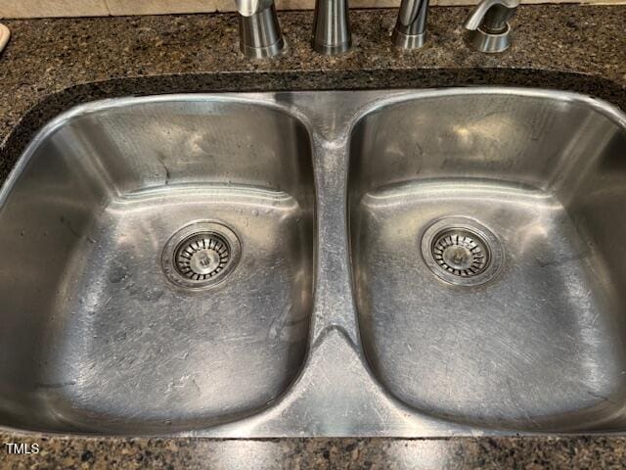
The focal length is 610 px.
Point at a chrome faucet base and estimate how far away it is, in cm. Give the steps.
Pixel: (260, 34)
Edge pixels: (260, 58), (261, 10)
Size in the image = sqrt((261 - 260)^2 + (58 - 10)^2) = 48 px
Physical size: about 6.0 cm
Depth = focal length * physical size / size in the image = 610 * 6.0 / 48 = 76.2 cm
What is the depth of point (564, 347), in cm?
74.6
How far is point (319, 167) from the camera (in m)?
0.740
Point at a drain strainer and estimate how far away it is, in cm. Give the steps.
Pixel: (462, 251)
Edge pixels: (422, 236), (501, 264)
Size in the image = sqrt((501 - 422)^2 + (264 - 236)^2) = 84 px
Physical size: about 11.4 cm
Depth = focal length * physical size / size in the image = 610 * 11.4 / 84 = 82.8 cm
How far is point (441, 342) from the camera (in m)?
0.753
